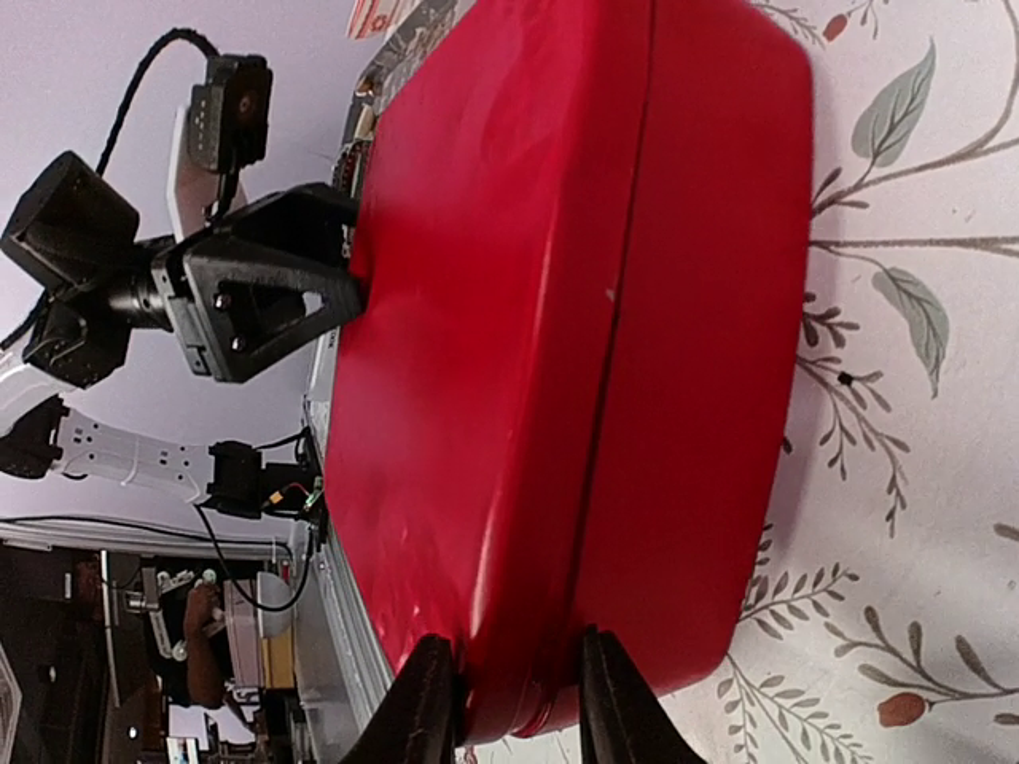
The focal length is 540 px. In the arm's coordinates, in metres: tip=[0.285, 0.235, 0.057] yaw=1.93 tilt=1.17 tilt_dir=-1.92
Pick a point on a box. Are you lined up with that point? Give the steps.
Box: pixel (526, 319)
Where the gripper would land if lowered vertically: (720, 607)
Gap right in the image ~ 0.022 m, after correcting for the viewing angle (in raw pixels, the point is left of the landing spot)
Gap up in the image ~ 0.058 m
Image right, in the arm's axes = (cos(yaw), sin(yaw)) = (cos(1.93), sin(1.93)) = (-0.352, 0.936)
Image up, in the arm's axes = (-sin(yaw), cos(yaw)) = (-0.936, -0.352)
Move = gap right * image right + gap up * image up = 0.022 * (-0.352, 0.936) + 0.058 * (-0.936, -0.352) = (-0.062, 0.000) m
Goal = tip + move = (0.285, 0.235) + (-0.062, 0.000) = (0.223, 0.235) m
Distance to move = sqrt((-0.062)**2 + 0.000**2) = 0.062 m
Lined up (within 0.02 m)? 0.062 >= 0.02, so no
